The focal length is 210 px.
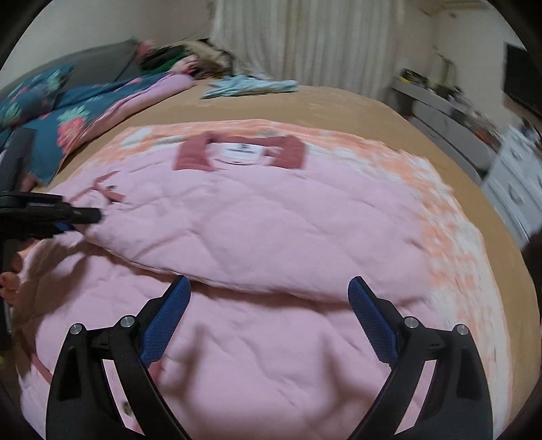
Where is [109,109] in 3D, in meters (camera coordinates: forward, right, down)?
(0.551, -0.639, -0.451)

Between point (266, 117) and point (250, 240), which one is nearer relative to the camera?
point (250, 240)

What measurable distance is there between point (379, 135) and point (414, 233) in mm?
506

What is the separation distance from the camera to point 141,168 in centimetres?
31.4

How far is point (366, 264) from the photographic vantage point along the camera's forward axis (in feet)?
0.56

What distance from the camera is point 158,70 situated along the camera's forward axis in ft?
4.23

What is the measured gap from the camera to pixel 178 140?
452 millimetres

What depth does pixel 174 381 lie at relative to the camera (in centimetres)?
10.9

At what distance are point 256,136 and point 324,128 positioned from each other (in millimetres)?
231

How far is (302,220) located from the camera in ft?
0.64

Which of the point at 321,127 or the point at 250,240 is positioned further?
the point at 321,127

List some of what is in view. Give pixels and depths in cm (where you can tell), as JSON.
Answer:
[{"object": "orange-and-white patterned blanket", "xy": [450, 216]}, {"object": "tan bed", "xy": [338, 101], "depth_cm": 89.9}, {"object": "dark-pink collar", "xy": [194, 153], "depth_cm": 33.0}, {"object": "floral duvet", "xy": [50, 114]}]

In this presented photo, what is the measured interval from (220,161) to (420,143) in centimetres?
73.5

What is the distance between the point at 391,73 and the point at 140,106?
2.65 metres

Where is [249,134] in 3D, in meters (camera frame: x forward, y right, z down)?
(0.456, -0.049, -0.206)

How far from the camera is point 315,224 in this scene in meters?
0.19

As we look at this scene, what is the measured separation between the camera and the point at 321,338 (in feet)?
0.47

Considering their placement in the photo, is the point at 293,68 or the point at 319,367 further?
the point at 293,68
